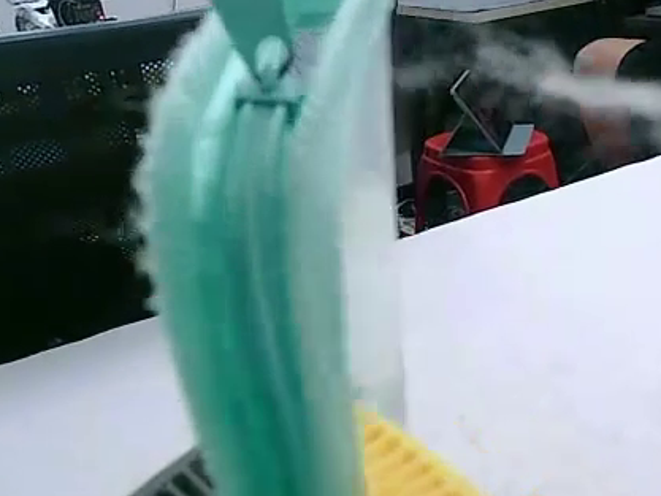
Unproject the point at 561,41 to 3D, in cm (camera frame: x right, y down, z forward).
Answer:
(62.6, -55.5, 199.6)

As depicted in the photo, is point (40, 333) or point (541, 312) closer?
point (541, 312)

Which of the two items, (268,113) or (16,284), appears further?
(16,284)

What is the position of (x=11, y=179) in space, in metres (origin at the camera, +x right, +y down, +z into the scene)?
(-0.244, -0.052, 0.554)

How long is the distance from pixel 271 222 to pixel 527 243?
511 millimetres

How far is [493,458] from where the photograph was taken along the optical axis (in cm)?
33.9

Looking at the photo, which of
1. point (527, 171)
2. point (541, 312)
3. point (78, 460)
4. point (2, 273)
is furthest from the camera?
point (527, 171)

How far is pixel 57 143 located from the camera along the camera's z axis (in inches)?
21.85

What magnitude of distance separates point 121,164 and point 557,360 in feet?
1.240

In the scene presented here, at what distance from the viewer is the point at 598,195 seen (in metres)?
0.650

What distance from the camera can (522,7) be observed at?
193.2cm

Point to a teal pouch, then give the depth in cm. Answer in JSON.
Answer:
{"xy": [265, 316], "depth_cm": 9.2}

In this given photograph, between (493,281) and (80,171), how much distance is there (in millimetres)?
336

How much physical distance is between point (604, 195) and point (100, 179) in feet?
1.435

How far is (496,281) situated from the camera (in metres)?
0.519

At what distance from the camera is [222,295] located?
3.60 inches

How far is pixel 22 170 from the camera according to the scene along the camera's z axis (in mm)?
555

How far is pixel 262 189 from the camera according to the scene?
0.093m
